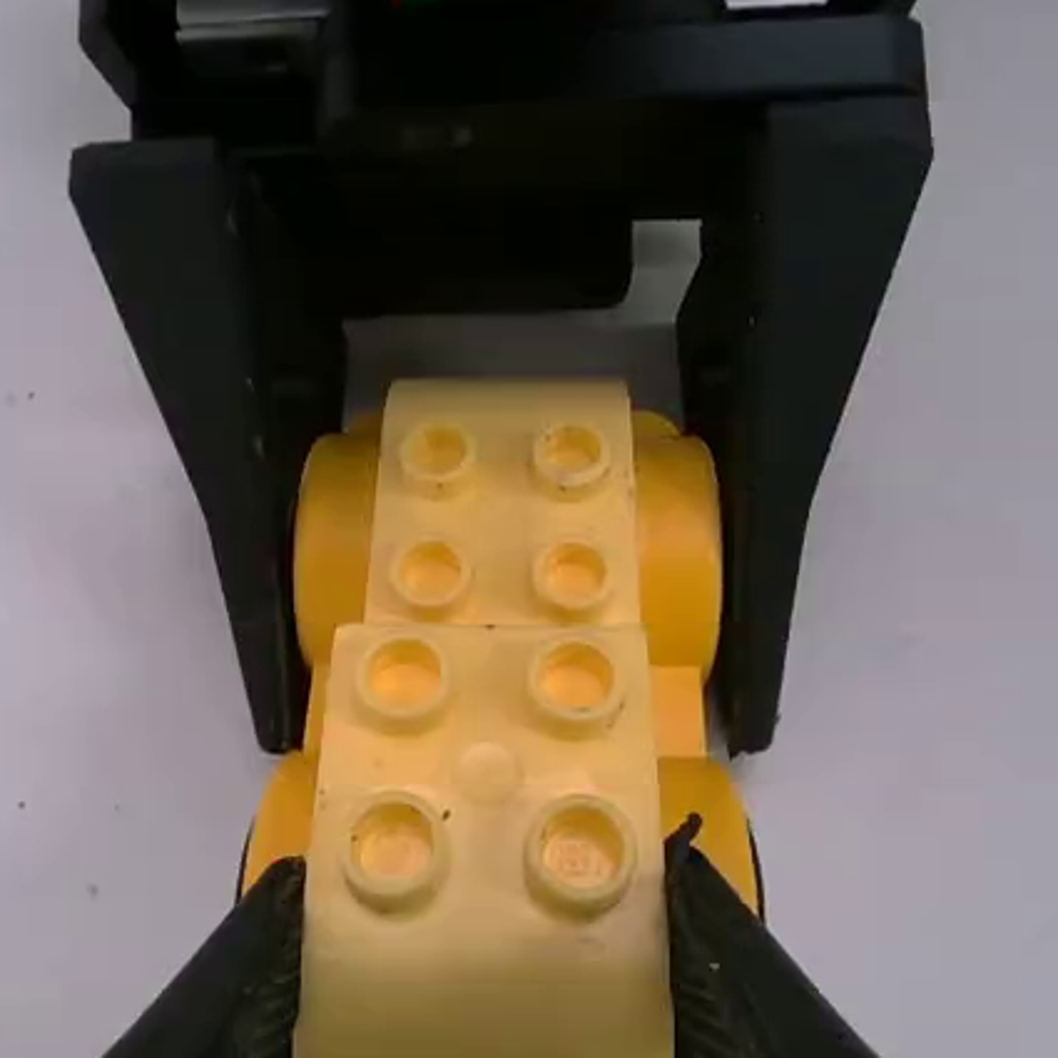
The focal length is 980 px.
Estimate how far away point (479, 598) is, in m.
0.112
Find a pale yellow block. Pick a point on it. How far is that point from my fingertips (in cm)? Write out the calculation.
Where the fingertips would meet: pixel (486, 907), depth ≈ 9.5 cm
Pale yellow block: pixel (486, 992), depth ≈ 8.3 cm
Forward = object depth − fingertip depth = 8.3 − 9.5 = -1.2 cm
Right of the fingertips ≈ 0.0 cm
Down from the fingertips ≈ 0.3 cm
Straight-line distance = √(forward² + right² + down²) = √((-1.2)² + 0.0² + 0.3²) = 1.2 cm
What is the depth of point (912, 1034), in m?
0.126
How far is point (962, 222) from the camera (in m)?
0.190
